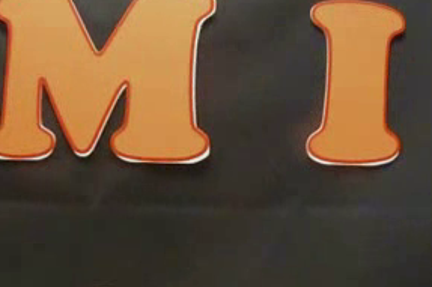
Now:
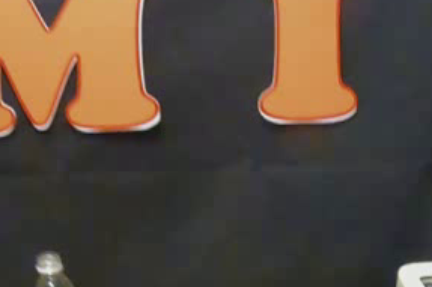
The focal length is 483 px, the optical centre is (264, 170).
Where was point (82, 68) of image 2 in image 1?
[131, 96]
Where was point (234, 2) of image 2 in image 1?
[285, 39]
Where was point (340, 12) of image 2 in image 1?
[389, 58]
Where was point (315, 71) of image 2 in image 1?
[362, 115]
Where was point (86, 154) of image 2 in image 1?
[127, 183]
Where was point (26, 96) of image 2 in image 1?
[68, 121]
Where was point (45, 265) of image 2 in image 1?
out of view
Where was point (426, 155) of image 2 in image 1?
out of view
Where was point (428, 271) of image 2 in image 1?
out of view
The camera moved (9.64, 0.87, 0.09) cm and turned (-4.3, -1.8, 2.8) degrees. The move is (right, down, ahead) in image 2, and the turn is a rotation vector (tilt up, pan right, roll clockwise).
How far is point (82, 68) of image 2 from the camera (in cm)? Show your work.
Same point in image 1: (131, 96)
Lens distortion: too large to triangulate
Depth ≈ 69.8 cm
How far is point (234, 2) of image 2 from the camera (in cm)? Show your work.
Same point in image 1: (285, 39)
Lens distortion: too large to triangulate
Depth ≈ 71.5 cm
